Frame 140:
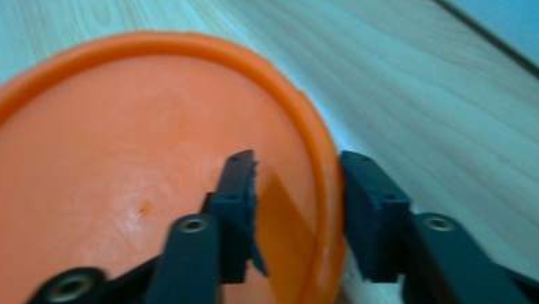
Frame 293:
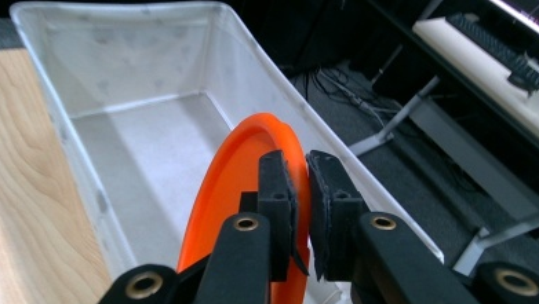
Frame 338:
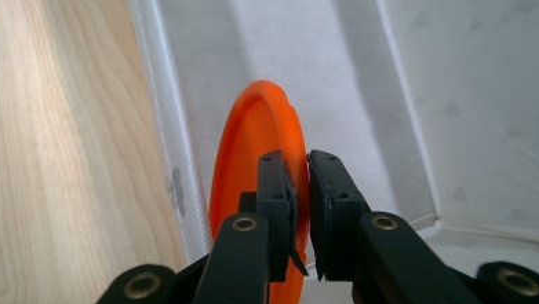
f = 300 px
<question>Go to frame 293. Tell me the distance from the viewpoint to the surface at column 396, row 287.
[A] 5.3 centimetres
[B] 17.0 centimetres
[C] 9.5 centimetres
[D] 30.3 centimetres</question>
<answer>[A] 5.3 centimetres</answer>
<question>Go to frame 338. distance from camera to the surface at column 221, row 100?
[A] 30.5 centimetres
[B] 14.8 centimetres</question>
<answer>[A] 30.5 centimetres</answer>
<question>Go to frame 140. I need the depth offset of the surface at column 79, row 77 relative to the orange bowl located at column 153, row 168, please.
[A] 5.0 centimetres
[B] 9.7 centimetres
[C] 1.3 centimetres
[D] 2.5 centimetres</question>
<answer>[D] 2.5 centimetres</answer>
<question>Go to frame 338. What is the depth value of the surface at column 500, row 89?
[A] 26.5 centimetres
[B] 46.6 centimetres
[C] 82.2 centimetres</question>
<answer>[A] 26.5 centimetres</answer>
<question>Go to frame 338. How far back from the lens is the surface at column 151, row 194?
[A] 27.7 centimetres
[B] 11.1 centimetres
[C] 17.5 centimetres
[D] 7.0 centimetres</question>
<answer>[A] 27.7 centimetres</answer>
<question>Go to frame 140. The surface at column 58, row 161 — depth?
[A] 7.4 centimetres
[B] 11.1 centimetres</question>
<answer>[B] 11.1 centimetres</answer>
